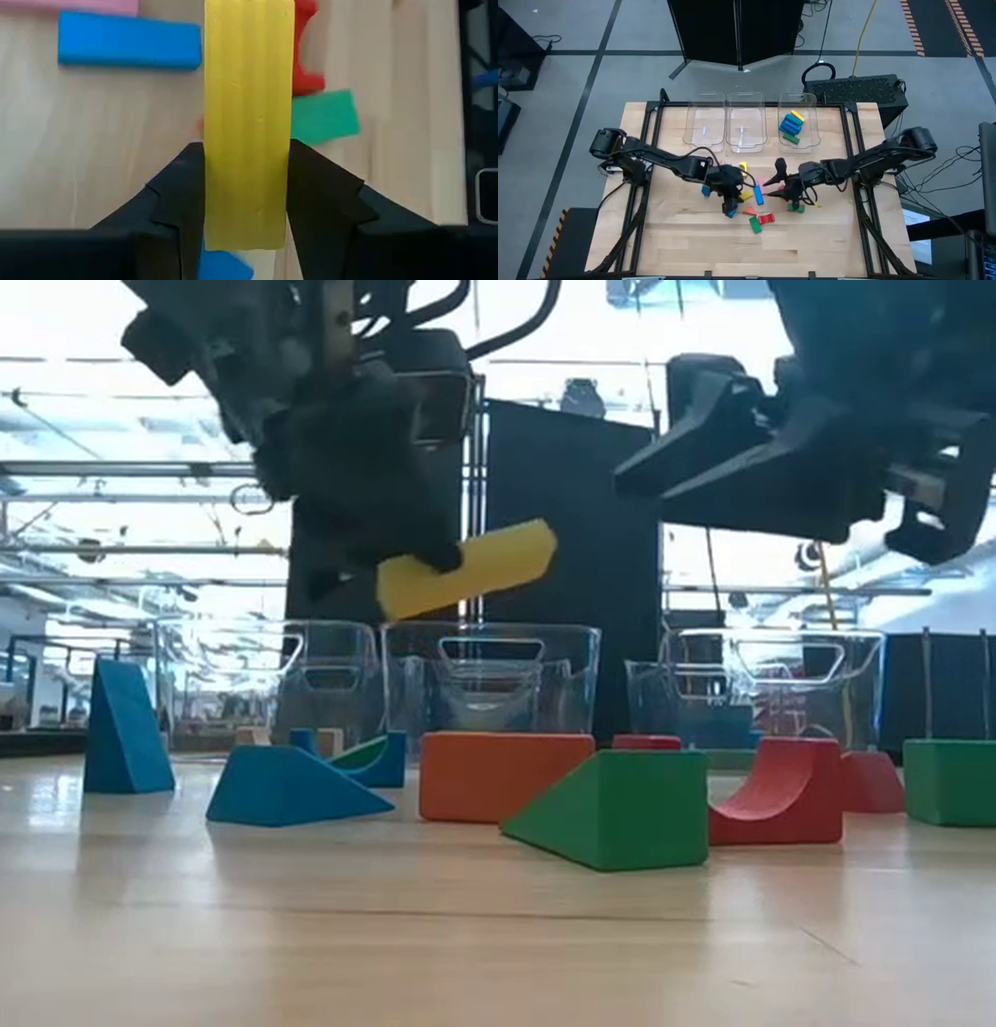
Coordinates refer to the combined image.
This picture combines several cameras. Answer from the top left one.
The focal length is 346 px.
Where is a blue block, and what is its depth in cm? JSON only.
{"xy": [130, 42], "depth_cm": 18.1}
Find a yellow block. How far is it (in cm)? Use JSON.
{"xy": [248, 116], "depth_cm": 9.3}
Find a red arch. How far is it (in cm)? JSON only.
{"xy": [301, 80], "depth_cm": 20.4}
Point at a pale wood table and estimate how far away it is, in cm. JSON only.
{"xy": [3, 153], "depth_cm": 15.9}
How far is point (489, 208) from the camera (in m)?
0.26
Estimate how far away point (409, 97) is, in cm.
28.6
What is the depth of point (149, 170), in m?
0.18
